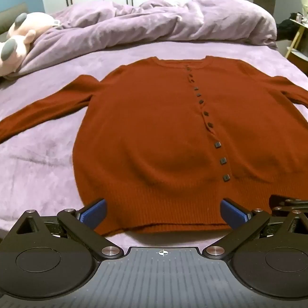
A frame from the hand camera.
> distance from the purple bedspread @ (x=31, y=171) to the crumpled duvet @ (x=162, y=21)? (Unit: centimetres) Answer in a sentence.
From the purple bedspread @ (x=31, y=171) to the crumpled duvet @ (x=162, y=21) it is 71.0 centimetres.
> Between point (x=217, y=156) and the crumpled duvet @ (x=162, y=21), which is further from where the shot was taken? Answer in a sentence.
Looking at the crumpled duvet @ (x=162, y=21) and point (x=217, y=156), the one further back is the crumpled duvet @ (x=162, y=21).
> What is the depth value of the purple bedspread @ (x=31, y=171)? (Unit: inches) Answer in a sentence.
Seen from the camera, the purple bedspread @ (x=31, y=171) lies at a depth of 11.2 inches.
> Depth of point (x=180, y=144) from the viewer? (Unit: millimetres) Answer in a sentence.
Seen from the camera, point (x=180, y=144) lies at a depth of 280 millimetres.
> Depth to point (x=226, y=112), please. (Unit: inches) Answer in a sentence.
In camera coordinates, point (x=226, y=112) has a depth of 12.7 inches.
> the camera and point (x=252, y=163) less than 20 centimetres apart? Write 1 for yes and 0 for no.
0
